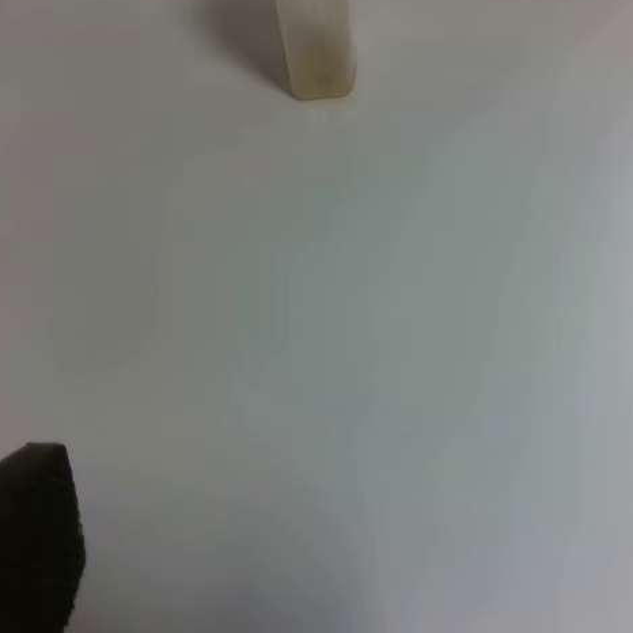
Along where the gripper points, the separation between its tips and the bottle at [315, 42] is 13.6 in.
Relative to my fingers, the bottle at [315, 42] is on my left.
